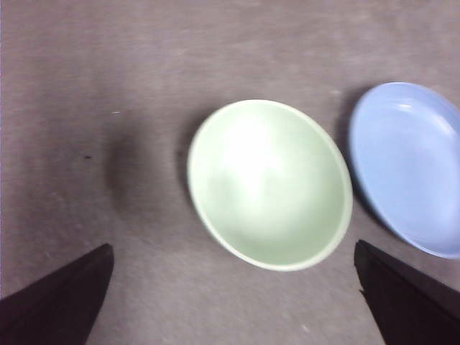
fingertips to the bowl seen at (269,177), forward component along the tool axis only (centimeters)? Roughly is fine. Around 18 cm forward.
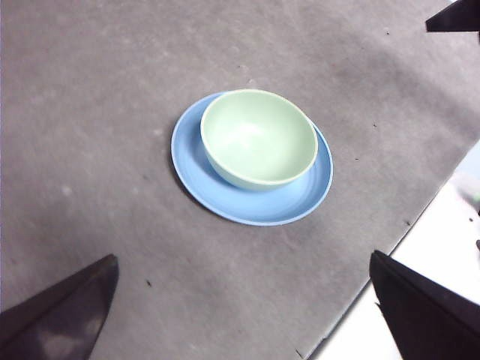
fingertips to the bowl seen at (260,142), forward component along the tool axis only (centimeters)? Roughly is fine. Around 34 cm forward.
